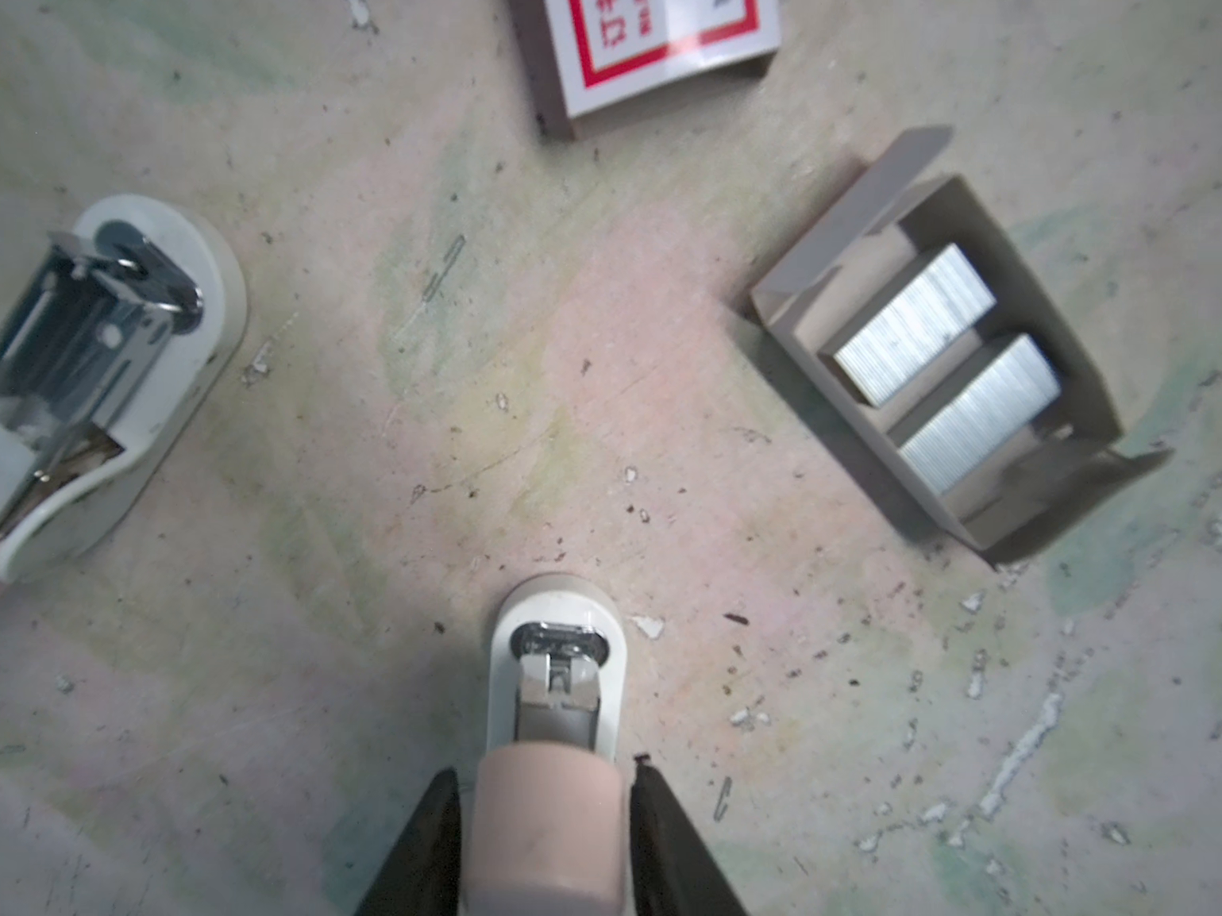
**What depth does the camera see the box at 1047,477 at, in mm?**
91

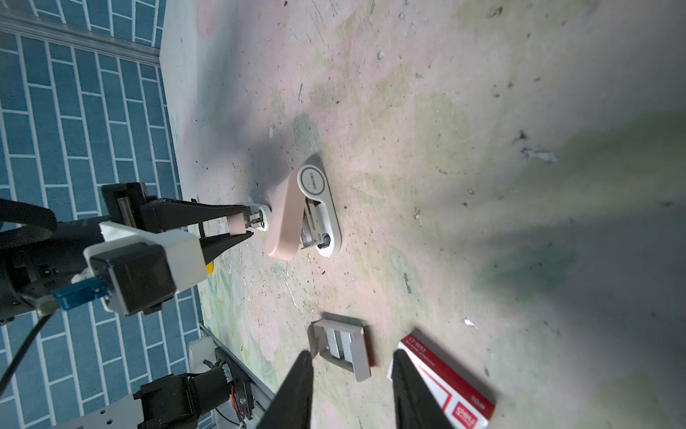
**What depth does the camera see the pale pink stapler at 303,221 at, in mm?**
181

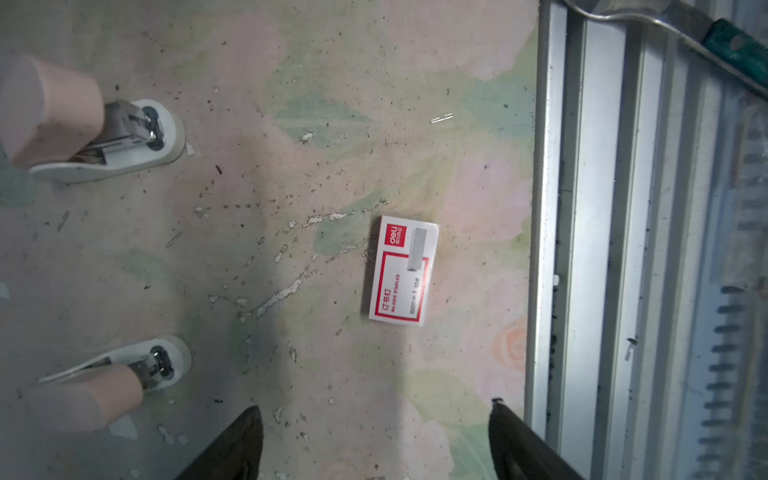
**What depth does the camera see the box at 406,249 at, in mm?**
138

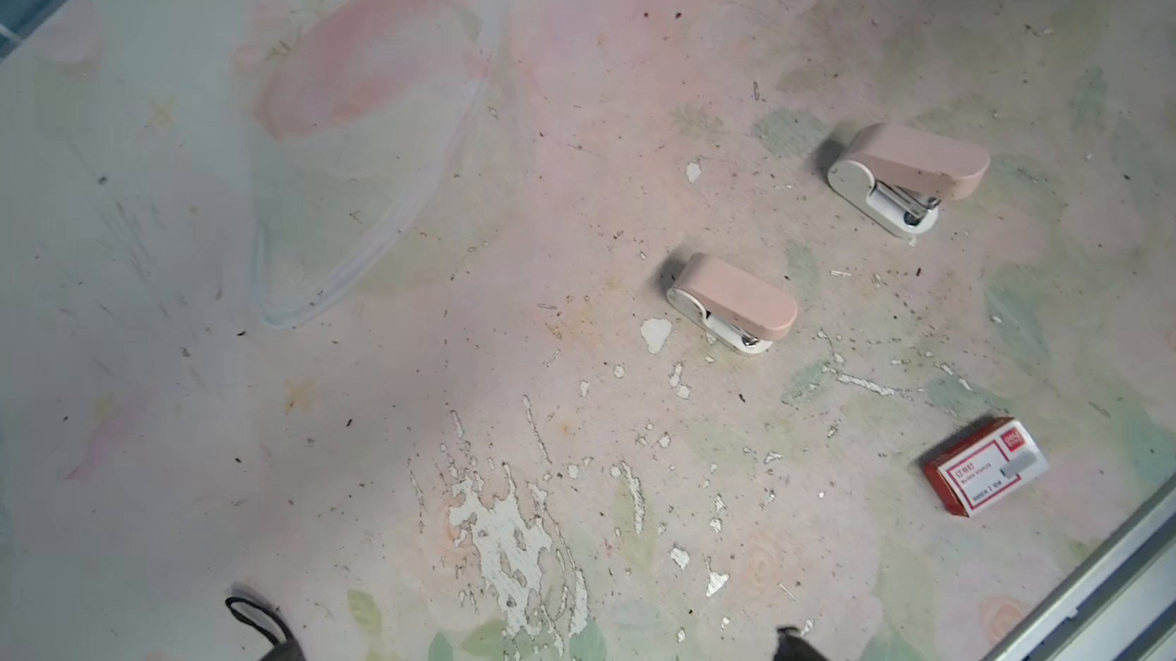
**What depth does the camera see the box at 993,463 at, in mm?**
261

